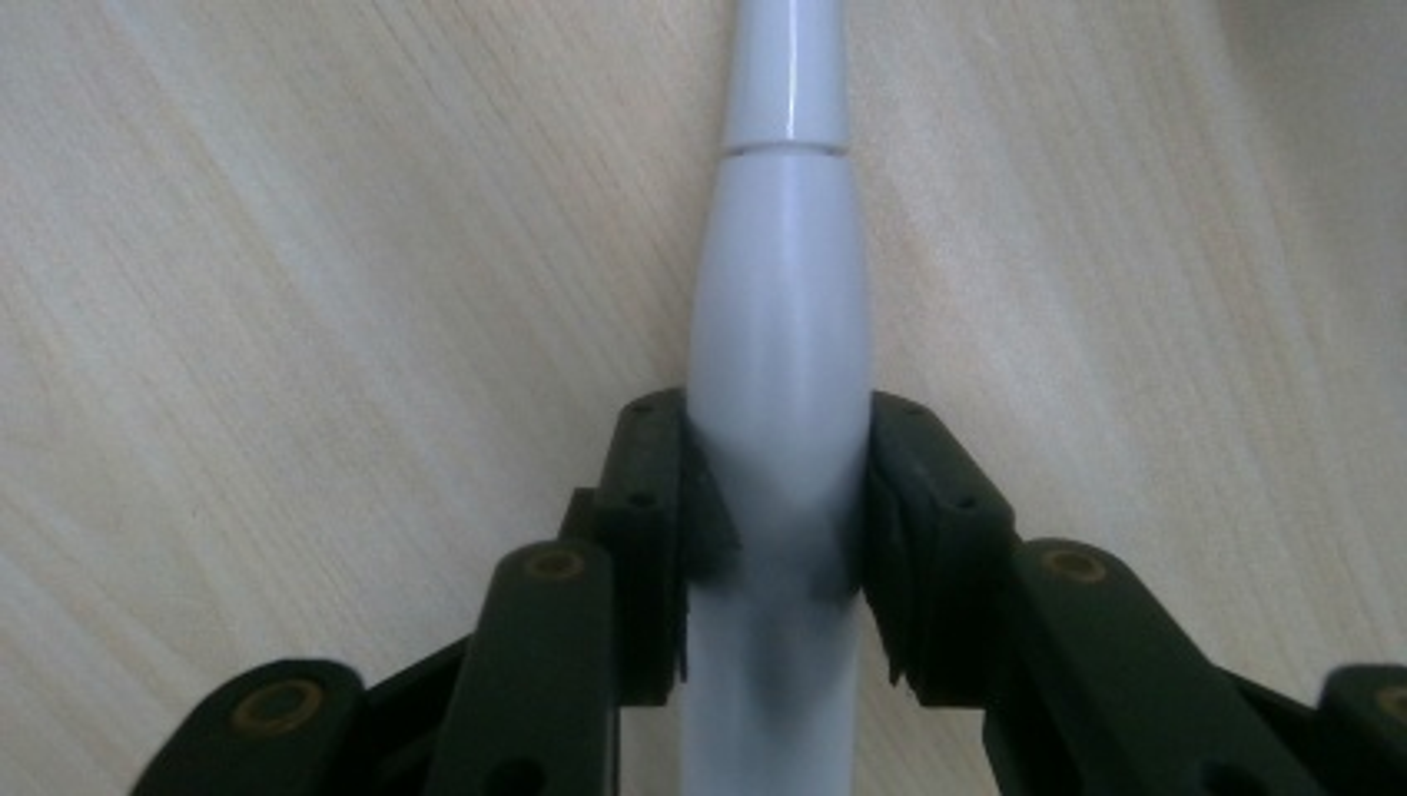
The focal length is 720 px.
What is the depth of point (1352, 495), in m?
0.114
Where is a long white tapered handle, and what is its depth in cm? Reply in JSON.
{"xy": [781, 250], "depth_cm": 7.7}
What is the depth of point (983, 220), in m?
0.105
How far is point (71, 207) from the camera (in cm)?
10.4
